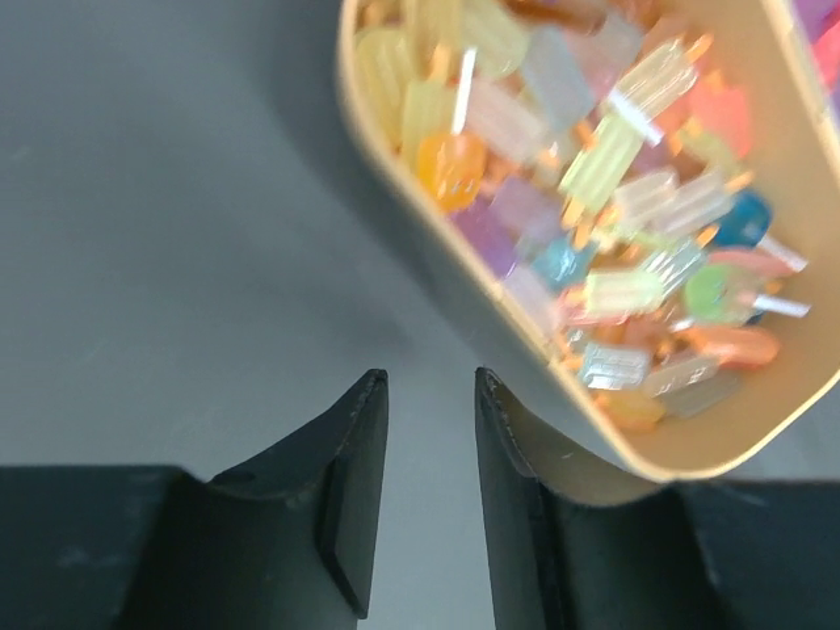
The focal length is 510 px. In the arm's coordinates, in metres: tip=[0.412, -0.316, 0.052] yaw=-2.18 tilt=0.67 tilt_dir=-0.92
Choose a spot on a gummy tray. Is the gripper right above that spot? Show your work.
Gummy tray: at (763, 51)
Spot straight below the gripper: (409, 350)
Offset right in the picture ≈ 0.091 m
Offset up in the picture ≈ 0.090 m
Picture right, in the arm's axes = (cos(yaw), sin(yaw)) = (cos(-2.18), sin(-2.18)) = (-0.572, -0.820)
Picture up, in the arm's axes = (-sin(yaw), cos(yaw)) = (0.820, -0.572)
Move = offset right · picture right + offset up · picture up = 0.091 · (-0.572, -0.820) + 0.090 · (0.820, -0.572) = (0.022, -0.126) m
New position = tip + move = (0.412, -0.316) + (0.022, -0.126) = (0.434, -0.442) m
Length of the move = √(0.022² + (-0.126)²) = 0.128 m
Lined up (within 0.02 m)? 0.128 ≥ 0.02, so no
